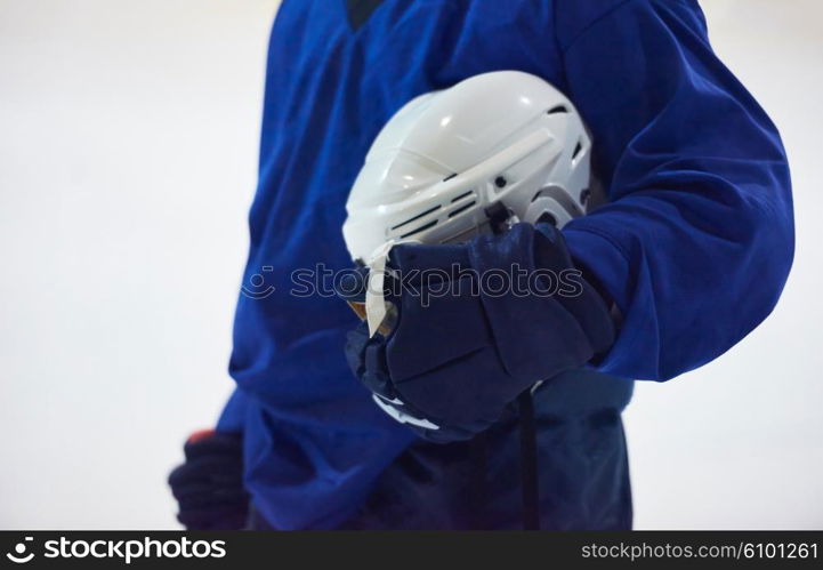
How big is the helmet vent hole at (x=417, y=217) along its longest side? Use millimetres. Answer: around 59 millimetres
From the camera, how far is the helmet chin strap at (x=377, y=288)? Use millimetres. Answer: around 1398 millimetres
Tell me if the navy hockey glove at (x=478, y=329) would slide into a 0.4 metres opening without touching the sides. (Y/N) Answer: Y
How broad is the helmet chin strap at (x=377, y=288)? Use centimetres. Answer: around 1.8 centimetres
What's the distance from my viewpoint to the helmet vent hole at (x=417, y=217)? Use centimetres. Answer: around 152.3 centimetres
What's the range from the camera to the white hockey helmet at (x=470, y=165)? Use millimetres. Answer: around 1536 millimetres
